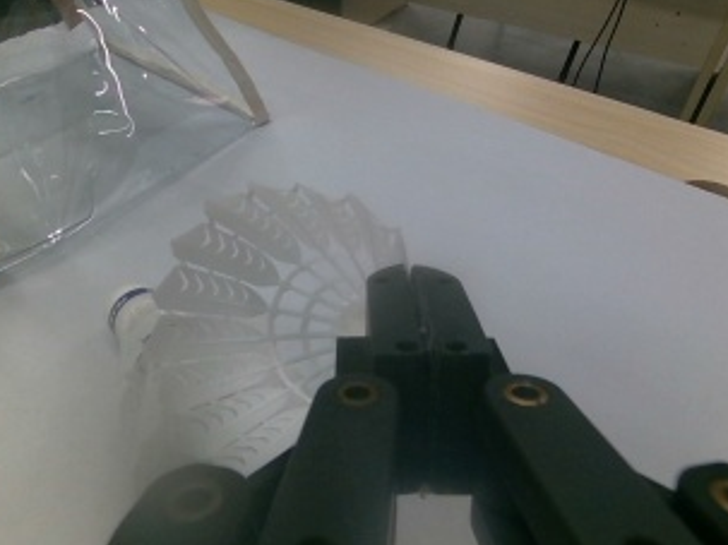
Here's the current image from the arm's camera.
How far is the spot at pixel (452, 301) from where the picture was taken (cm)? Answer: The spot at pixel (452, 301) sits about 9.8 cm away.
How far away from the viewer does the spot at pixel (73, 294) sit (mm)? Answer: Around 255 mm.
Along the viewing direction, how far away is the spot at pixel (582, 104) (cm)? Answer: 39.3 cm, roughly.
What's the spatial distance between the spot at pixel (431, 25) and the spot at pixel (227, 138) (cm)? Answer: 177.2 cm or so.
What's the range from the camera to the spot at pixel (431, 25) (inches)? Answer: 74.1 in, roughly.
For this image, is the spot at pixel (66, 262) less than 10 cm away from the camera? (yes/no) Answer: no
